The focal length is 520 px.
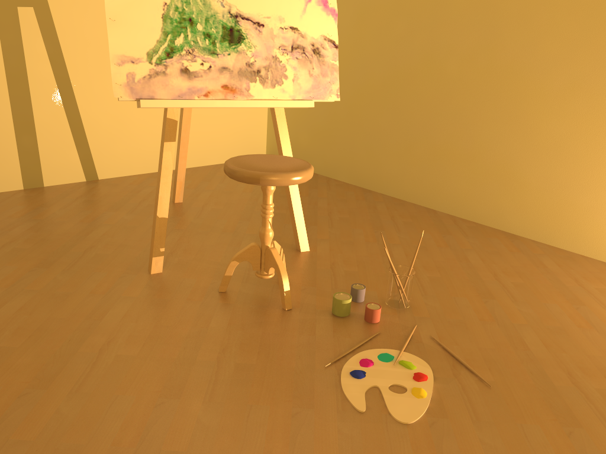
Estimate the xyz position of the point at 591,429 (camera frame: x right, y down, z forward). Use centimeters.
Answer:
(83, 58, 151)

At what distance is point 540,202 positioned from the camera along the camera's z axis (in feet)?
9.71

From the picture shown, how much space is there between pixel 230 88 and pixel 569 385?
1726 mm

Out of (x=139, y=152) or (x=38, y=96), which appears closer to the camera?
(x=38, y=96)

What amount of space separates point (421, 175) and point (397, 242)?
0.83m

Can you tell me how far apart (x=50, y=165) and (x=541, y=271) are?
3.01 m

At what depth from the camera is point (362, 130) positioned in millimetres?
3801

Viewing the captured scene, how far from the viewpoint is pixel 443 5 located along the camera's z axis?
3164 mm

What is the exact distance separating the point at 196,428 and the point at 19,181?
256cm

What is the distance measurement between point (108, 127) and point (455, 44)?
234 centimetres

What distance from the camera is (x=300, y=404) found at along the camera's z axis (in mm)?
1535

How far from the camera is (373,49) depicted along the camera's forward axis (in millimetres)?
3599

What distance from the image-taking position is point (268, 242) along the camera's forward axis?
2114 mm

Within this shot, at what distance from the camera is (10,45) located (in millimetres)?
3069

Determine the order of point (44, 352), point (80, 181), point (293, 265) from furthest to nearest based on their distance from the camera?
point (80, 181) > point (293, 265) > point (44, 352)

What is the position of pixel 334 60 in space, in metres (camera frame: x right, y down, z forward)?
(0.15, -0.80, 2.51)

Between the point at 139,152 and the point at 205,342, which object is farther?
the point at 139,152

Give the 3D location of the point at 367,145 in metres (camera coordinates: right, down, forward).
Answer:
(0.46, -0.59, 3.80)

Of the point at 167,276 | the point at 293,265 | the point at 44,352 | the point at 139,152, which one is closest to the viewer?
the point at 44,352

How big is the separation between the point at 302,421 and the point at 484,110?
90.9 inches

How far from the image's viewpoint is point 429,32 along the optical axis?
3.27 meters

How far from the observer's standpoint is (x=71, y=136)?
3.46 meters
